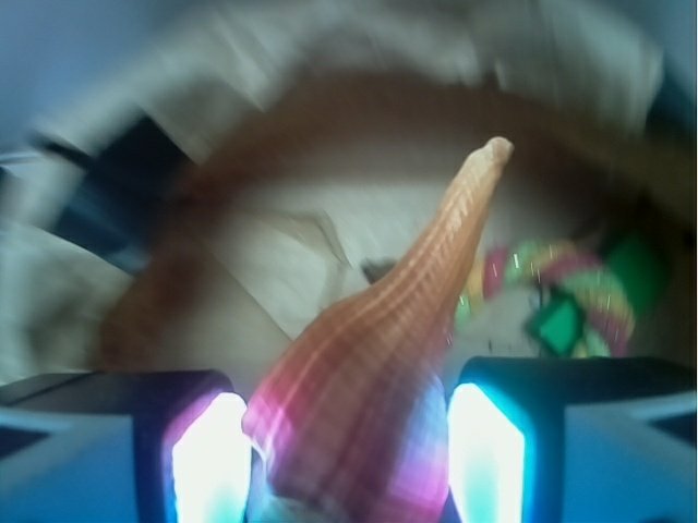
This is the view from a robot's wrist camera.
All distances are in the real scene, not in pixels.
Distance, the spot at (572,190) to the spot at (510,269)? Approx. 51 millimetres.
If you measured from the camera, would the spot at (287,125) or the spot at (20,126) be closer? The spot at (287,125).
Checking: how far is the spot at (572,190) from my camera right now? Approx. 166 millimetres.
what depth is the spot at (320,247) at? Approx. 178 millimetres.
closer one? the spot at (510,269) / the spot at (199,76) The spot at (199,76).
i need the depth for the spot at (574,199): Approx. 166 millimetres.
